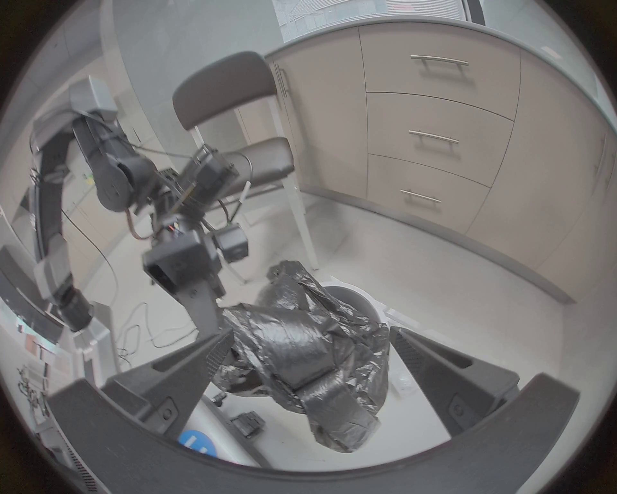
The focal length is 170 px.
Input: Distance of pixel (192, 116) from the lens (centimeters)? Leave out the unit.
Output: 43
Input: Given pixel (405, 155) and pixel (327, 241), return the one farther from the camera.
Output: pixel (327, 241)
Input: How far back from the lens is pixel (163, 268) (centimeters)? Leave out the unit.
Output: 9
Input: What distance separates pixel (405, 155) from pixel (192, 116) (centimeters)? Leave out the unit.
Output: 78
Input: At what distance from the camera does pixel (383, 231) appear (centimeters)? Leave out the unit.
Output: 73
